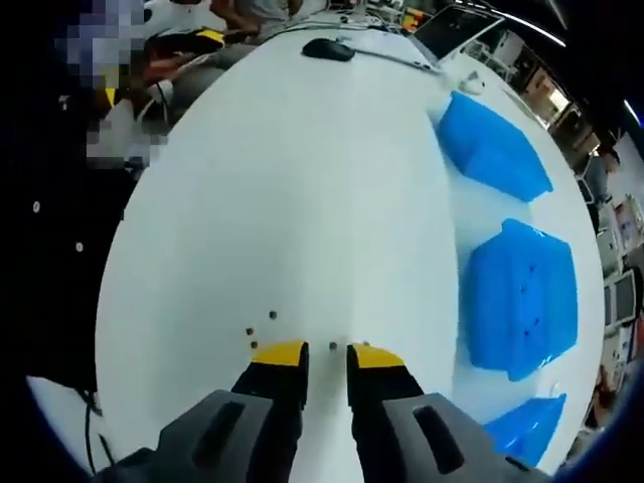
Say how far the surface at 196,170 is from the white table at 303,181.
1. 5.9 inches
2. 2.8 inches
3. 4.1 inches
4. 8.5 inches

3.

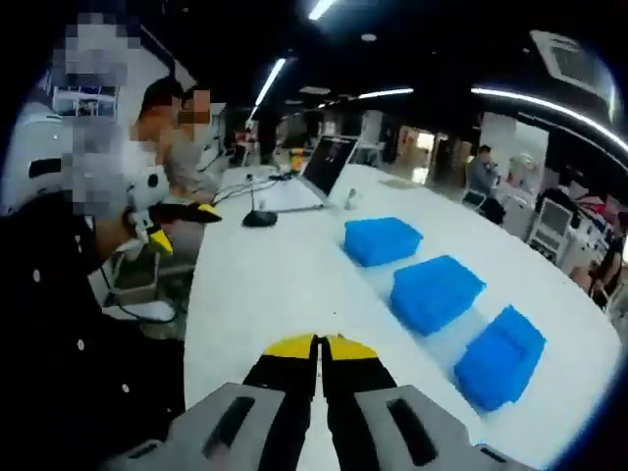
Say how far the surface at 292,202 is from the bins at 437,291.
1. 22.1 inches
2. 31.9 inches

1.

